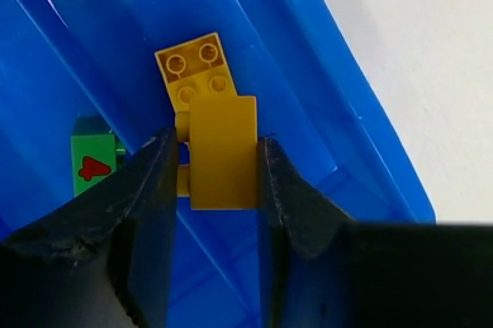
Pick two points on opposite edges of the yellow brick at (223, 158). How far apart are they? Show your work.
True size ≈ 3.2 cm
Opposite edges: (223, 98), (223, 208)
Size in pixels = 208 − 98 = 110 px
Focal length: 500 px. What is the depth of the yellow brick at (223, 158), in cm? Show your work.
Depth = focal length × true size ÷ size in pixels = 500 × 3.2 ÷ 110 = 14.5 cm
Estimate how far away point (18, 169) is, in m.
0.246
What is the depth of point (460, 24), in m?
0.293
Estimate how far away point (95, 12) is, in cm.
24.1
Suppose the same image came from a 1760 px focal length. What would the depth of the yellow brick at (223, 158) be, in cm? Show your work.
Depth = focal length × true size ÷ size in pixels = 1760 × 3.2 ÷ 110 = 51.2 cm
